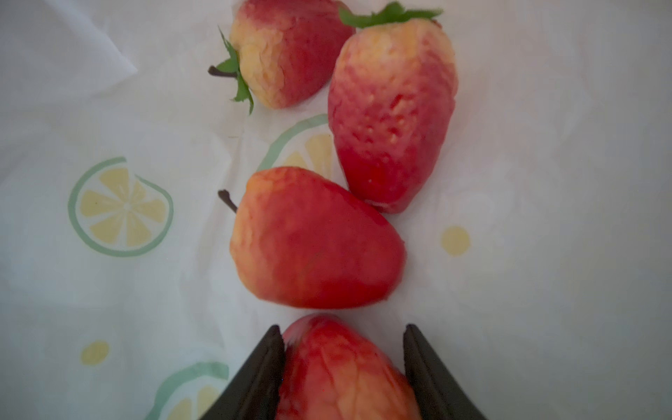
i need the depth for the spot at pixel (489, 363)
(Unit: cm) About 9.6 centimetres.
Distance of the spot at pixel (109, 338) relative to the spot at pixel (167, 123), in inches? Around 5.3 inches, point to point.
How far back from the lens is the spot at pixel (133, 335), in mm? Somewhere near 132 millimetres.
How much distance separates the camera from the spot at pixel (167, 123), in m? It's roughly 0.175 metres from the lens.
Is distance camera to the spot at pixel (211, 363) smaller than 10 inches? yes
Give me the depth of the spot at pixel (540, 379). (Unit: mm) 90 millimetres.
